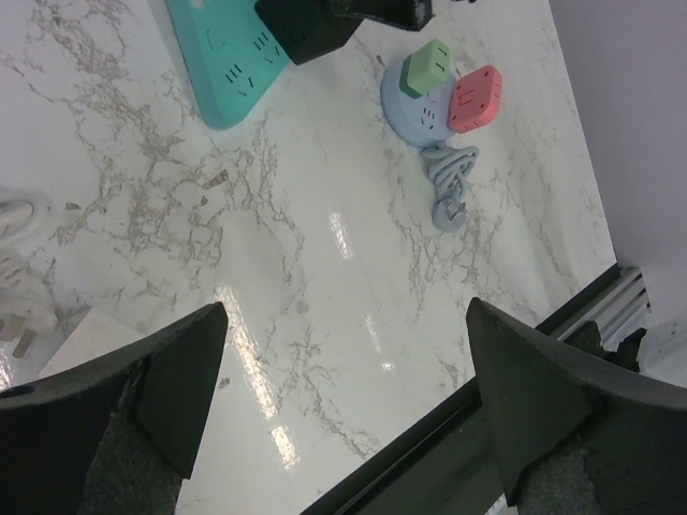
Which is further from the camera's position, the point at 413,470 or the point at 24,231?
the point at 413,470

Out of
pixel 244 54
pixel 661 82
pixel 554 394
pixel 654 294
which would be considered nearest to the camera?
pixel 554 394

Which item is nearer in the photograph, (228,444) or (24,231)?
(24,231)

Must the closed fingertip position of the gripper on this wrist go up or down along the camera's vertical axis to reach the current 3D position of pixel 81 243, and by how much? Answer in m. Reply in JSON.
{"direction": "up", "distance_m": 0.030}

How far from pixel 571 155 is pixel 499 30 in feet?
0.75

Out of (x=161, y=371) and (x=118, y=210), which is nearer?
(x=161, y=371)

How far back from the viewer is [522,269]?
22.63 inches

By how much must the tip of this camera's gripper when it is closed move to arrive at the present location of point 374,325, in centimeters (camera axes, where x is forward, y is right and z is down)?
(28.1, 2.6, 5.0)

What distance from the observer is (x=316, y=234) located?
0.40 metres

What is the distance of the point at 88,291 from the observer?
29.6 centimetres

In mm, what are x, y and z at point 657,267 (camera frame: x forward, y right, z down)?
(753, 557, 16)

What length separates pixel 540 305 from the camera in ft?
1.95

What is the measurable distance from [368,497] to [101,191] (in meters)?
0.36

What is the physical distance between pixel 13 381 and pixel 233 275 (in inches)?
6.32

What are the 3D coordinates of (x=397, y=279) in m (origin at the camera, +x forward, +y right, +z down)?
(0.452, 0.051, 0.022)

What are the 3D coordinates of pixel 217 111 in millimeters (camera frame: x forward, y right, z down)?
(324, -103, -114)

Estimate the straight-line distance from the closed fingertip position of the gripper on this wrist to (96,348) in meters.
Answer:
0.20

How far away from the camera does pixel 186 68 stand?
1.137 feet

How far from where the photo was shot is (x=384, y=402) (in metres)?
0.43

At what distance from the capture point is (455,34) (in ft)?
1.77

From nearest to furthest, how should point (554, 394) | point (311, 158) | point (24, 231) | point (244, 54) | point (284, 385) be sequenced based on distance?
point (554, 394), point (24, 231), point (244, 54), point (284, 385), point (311, 158)

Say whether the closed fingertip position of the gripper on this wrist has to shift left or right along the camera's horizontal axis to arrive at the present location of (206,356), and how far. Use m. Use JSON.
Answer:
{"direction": "left", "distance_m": 0.042}

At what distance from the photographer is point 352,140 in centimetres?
43.4

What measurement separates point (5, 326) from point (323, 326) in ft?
0.77

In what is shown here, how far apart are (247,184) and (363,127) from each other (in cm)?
14.8

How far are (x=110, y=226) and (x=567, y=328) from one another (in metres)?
0.61

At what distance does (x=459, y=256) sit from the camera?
0.51 meters
